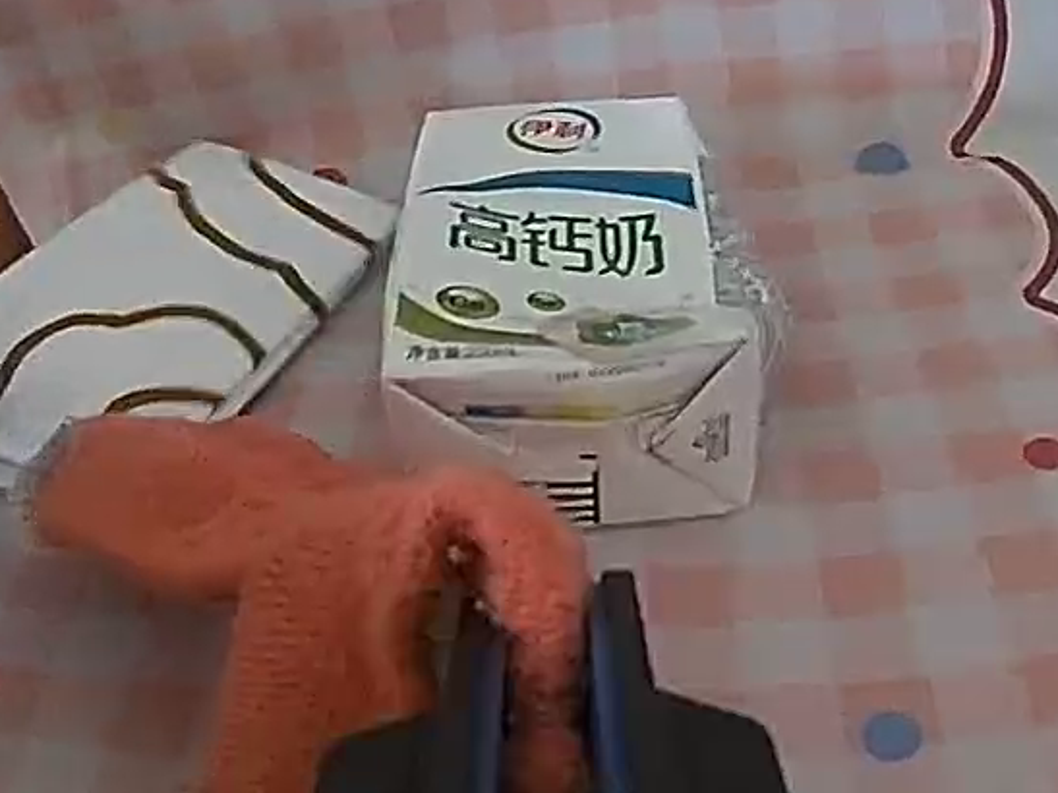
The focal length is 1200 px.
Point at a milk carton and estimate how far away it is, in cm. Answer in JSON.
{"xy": [569, 335], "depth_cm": 21.6}
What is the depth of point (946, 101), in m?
0.31
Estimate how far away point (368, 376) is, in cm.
26.5
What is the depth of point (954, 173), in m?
0.30
